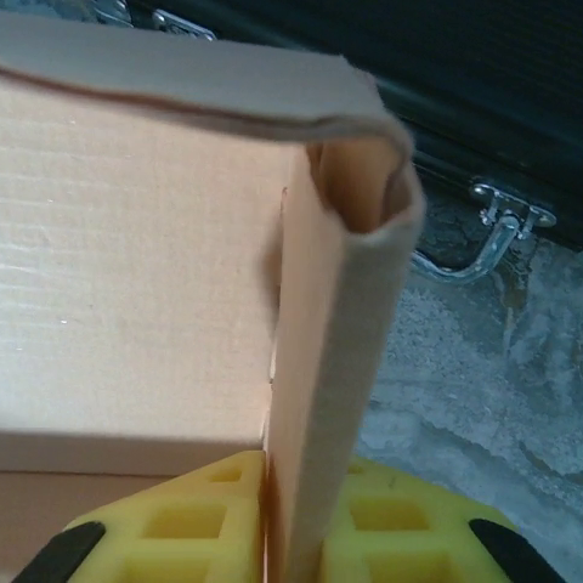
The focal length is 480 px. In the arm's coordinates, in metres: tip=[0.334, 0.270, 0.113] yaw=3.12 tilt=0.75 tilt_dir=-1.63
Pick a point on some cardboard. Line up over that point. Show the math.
Cardboard: pixel (92, 176)
Spot straight below the gripper: (287, 471)
Offset right in the picture ≈ -0.037 m
Offset up in the picture ≈ 0.055 m
Picture right, in the arm's axes = (cos(yaw), sin(yaw)) = (cos(3.12), sin(3.12)) = (-1.000, 0.022)
Picture up, in the arm's axes = (-sin(yaw), cos(yaw)) = (-0.022, -1.000)
Move = offset right × picture right + offset up × picture up = -0.037 × (-1.000, 0.022) + 0.055 × (-0.022, -1.000) = (0.036, -0.056) m
New position = tip + move = (0.334, 0.270) + (0.036, -0.056) = (0.370, 0.214) m
Distance to move = √(0.036² + (-0.056)²) = 0.067 m
Lined up to begin with (within 0.02 m)? 0.067 ≥ 0.02, so no
